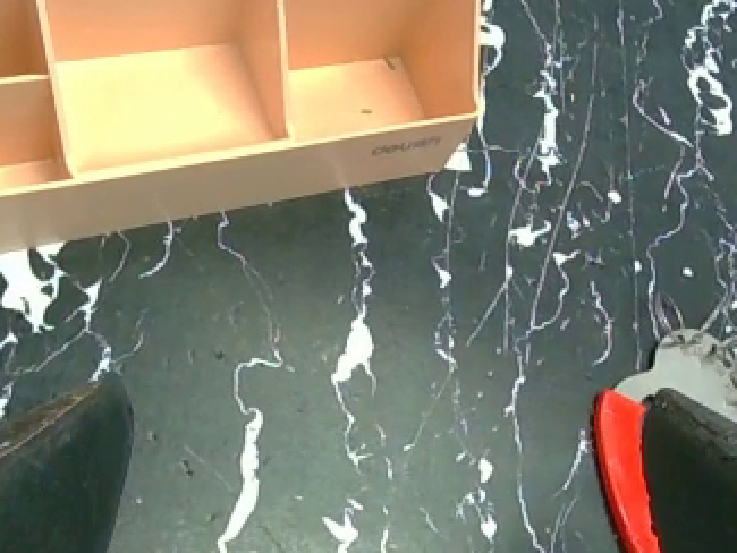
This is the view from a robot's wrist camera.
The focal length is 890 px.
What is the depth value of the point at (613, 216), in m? 0.412 m
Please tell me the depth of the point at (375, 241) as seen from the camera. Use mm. 372 mm
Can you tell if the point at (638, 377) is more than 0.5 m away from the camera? no
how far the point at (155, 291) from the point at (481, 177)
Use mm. 154 mm
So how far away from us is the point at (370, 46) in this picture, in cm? 39.7 cm
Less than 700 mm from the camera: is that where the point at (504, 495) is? yes
